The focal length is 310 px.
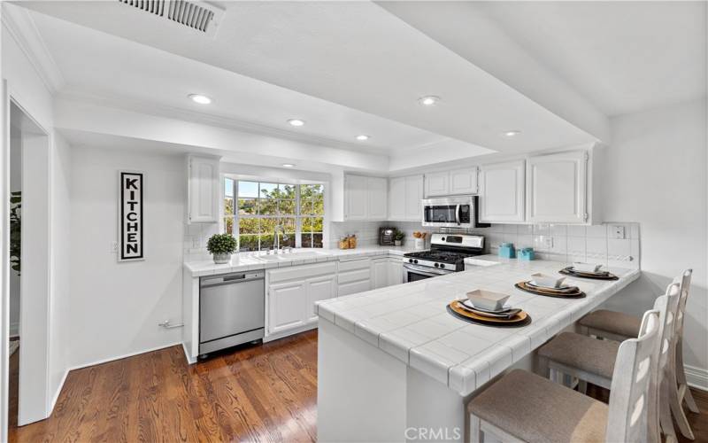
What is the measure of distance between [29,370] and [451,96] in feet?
10.2

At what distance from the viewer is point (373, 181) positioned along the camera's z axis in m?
4.48

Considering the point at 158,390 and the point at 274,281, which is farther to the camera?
the point at 274,281

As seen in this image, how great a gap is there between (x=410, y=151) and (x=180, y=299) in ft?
10.3

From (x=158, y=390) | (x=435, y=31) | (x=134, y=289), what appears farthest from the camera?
(x=134, y=289)

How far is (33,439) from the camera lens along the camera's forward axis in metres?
1.86

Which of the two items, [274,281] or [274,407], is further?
[274,281]

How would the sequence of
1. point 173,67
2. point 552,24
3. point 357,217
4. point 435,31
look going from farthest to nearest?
point 357,217, point 173,67, point 552,24, point 435,31

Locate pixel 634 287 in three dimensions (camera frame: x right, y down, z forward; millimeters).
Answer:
(2426, 571, 2652)

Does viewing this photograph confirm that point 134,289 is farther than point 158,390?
Yes

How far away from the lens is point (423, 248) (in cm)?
446

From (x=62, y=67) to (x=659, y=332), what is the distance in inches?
133

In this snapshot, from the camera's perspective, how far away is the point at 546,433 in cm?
108

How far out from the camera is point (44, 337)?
6.60 ft

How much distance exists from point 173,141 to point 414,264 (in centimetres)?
278

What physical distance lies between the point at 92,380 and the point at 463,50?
349cm

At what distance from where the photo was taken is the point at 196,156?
2996mm

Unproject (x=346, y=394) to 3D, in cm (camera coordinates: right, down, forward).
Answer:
(-4, 83, 147)

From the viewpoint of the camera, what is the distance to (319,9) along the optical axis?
0.99m

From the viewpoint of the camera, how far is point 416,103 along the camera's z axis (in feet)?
5.78

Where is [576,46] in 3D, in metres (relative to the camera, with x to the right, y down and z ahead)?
(1.17, -0.92, 1.61)

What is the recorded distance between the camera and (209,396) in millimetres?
2291

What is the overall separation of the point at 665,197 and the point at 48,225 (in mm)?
4545
